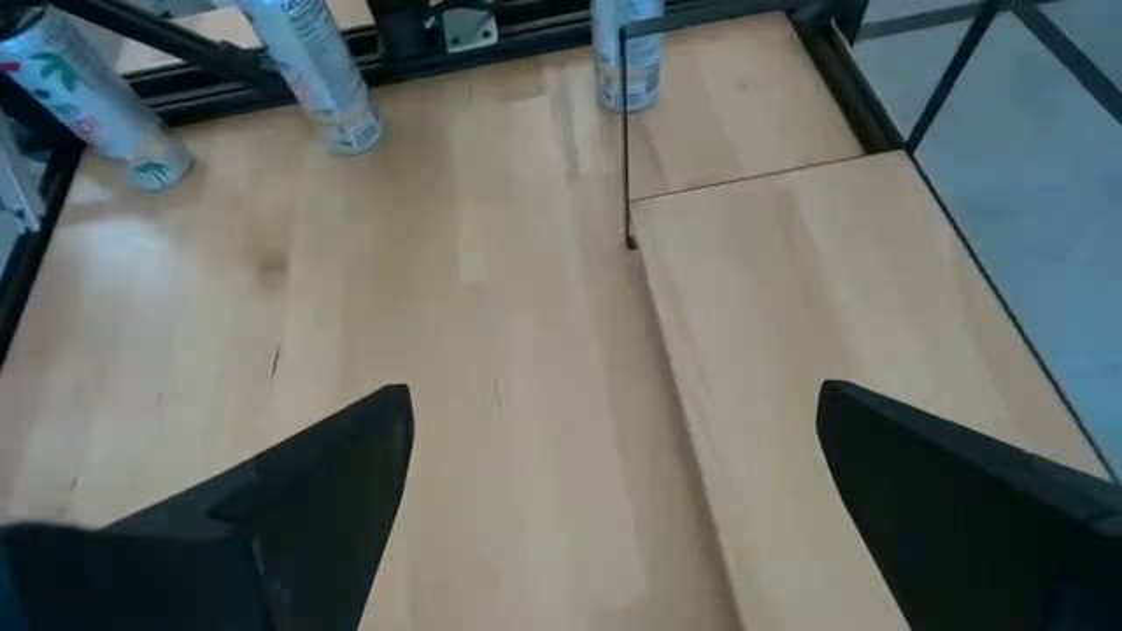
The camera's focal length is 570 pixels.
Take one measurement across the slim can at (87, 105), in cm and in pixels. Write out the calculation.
Physical size: about 5.8 cm
Edges: (69, 127), (115, 74)
Size in pixels = sqrt((115 - 69)^2 + (127 - 74)^2) = 70 px
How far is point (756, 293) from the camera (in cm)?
36.0
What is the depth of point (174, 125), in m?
0.576
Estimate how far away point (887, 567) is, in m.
0.087
